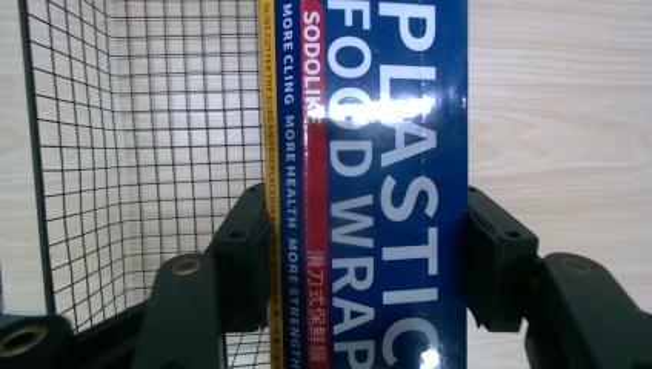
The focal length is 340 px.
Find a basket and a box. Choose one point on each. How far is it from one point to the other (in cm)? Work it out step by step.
Basket: at (143, 88), depth: about 23.7 cm
Box: at (363, 59), depth: about 7.7 cm
Gap across the image: about 14.4 cm
Depth gap = 23.7 - 7.7 = 16.0 cm
Distance = sqrt(gap across the image^2 + depth gap^2) = sqrt(14.4^2 + 16.0^2) = 21.5 cm
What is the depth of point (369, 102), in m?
0.078
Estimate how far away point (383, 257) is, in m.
0.079
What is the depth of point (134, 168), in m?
0.241
